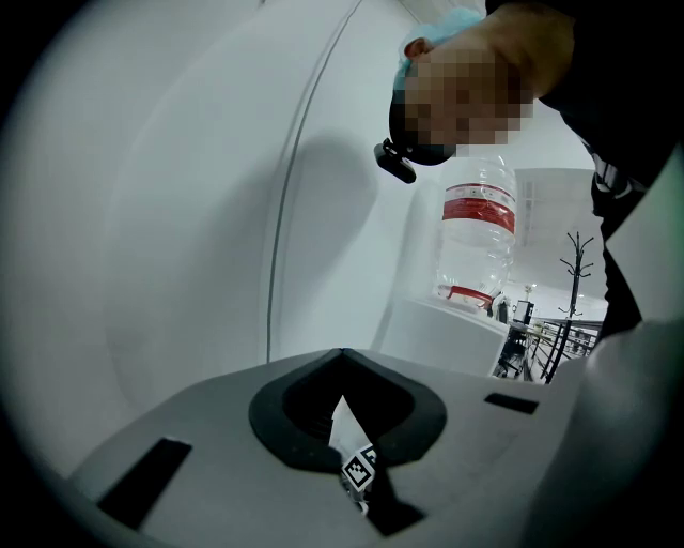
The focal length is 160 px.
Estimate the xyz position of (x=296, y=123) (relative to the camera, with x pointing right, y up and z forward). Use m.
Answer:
(-0.079, 0.261, 0.220)

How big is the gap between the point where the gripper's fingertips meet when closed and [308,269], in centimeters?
19.9

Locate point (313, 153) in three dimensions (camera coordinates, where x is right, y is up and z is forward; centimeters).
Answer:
(-5.0, 21.3, 25.1)

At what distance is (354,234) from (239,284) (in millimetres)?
234

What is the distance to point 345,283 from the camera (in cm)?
34.2

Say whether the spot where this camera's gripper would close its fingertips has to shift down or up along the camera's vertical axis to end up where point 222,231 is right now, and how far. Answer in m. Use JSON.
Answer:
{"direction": "up", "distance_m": 0.111}

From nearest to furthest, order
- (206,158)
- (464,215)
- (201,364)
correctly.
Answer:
(206,158)
(201,364)
(464,215)

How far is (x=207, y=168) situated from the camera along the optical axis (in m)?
0.167

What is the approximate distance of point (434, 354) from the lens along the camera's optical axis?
0.325 m

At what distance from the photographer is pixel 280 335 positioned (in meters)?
0.277

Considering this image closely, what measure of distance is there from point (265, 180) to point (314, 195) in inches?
3.43

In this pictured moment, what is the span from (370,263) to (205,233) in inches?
12.66

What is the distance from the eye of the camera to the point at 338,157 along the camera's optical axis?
0.279 meters

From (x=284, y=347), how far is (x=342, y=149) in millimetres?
409

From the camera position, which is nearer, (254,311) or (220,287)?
(220,287)

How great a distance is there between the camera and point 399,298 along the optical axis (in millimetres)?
453

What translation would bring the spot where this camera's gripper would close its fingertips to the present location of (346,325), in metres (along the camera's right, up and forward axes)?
(0.005, -0.074, 0.256)

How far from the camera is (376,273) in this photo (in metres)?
0.391

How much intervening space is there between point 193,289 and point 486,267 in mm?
583

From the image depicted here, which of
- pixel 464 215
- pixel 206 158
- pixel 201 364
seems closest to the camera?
pixel 206 158

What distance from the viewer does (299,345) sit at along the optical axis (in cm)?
30.4

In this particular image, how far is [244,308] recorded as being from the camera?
23.4 centimetres

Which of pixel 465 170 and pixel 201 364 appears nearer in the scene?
pixel 201 364

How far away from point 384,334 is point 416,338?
0.339 ft

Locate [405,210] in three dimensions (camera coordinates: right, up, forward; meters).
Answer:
(0.179, 0.171, 0.417)

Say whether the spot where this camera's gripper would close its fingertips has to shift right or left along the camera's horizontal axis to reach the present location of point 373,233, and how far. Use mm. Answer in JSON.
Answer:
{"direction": "right", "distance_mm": 67}

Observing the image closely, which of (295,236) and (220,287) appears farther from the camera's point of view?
(295,236)
